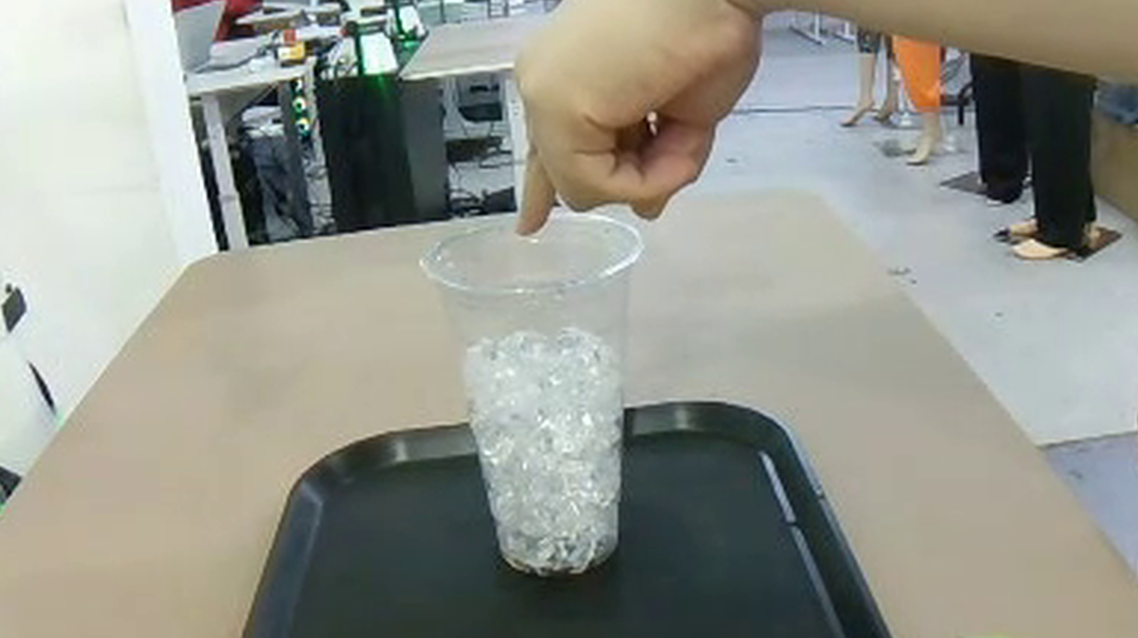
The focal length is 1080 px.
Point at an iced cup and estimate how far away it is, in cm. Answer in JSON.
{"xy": [536, 299], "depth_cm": 40.7}
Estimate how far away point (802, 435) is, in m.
0.554
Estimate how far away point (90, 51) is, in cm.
173.6
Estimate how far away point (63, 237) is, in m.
1.858
